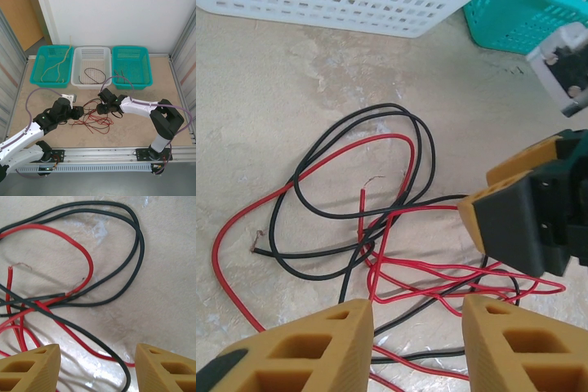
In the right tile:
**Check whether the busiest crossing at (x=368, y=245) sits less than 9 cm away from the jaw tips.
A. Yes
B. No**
B

